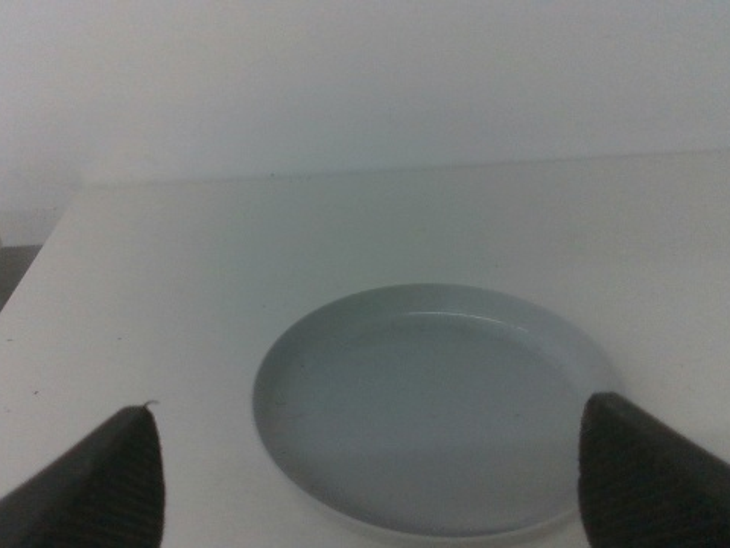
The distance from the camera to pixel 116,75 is 57cm.
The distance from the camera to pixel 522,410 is 36cm.
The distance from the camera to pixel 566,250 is 50cm.
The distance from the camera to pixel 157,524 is 11cm.
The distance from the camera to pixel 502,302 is 41cm.
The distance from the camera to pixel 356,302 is 41cm.
